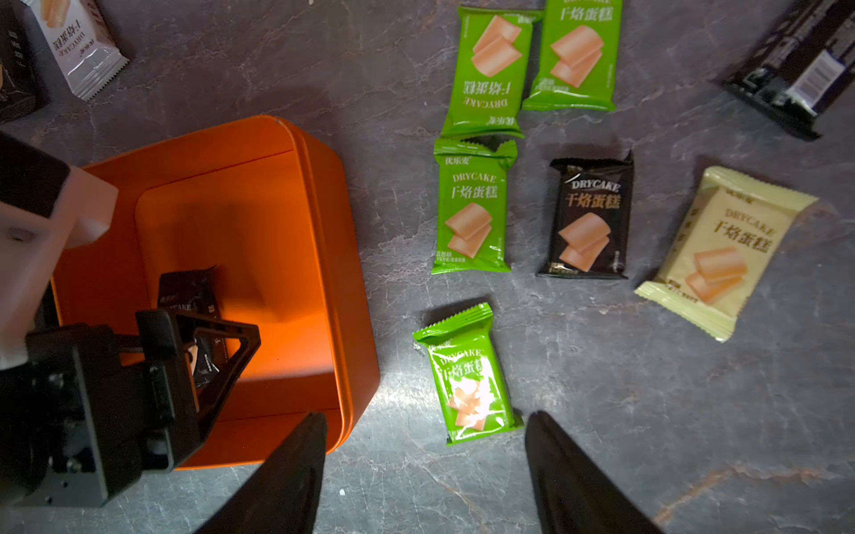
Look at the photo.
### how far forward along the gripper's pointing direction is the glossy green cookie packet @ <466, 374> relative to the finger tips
Roughly 8.5 centimetres.

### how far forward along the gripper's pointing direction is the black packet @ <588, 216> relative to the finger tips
Roughly 11.1 centimetres.

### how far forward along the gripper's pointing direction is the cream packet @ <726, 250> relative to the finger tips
Roughly 9.5 centimetres.

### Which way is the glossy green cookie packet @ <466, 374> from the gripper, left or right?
Right.

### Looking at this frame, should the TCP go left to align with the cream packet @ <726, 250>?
No.

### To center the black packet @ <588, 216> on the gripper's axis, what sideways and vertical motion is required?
Right 9.9 centimetres, up 2.9 centimetres.

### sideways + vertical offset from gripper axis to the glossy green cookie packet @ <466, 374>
Right 2.8 centimetres, down 6.4 centimetres.

